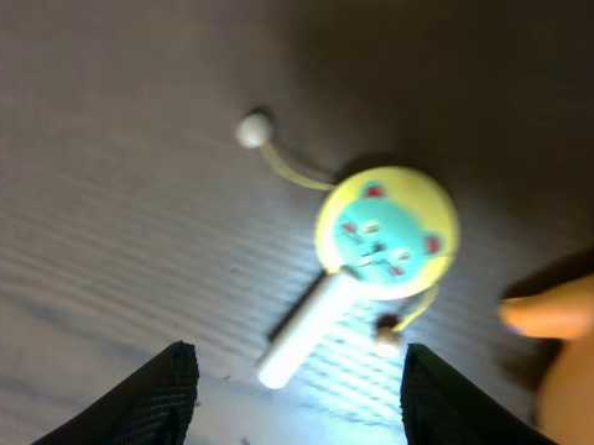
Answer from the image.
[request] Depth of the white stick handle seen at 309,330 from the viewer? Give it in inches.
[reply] Depth: 6.4 inches.
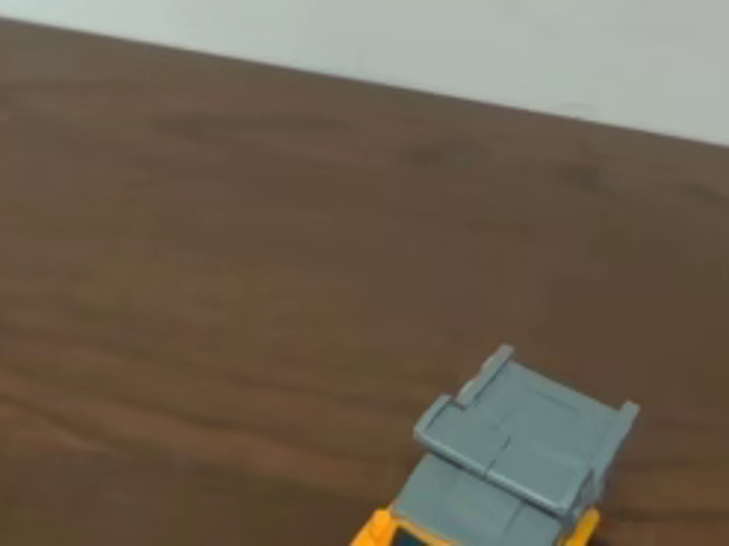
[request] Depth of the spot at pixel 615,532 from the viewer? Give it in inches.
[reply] Depth: 13.1 inches.
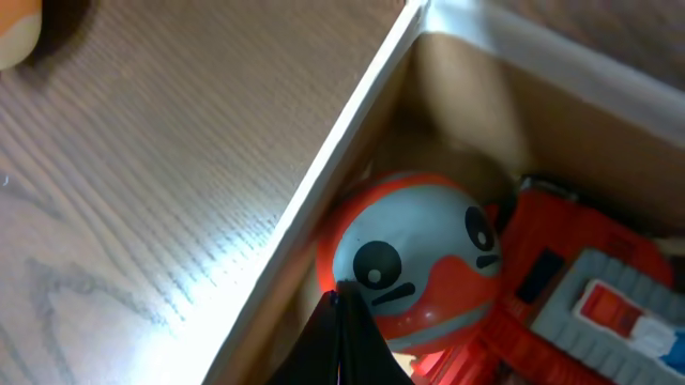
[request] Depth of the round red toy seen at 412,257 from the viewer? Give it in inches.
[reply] Depth: 3.8 inches.
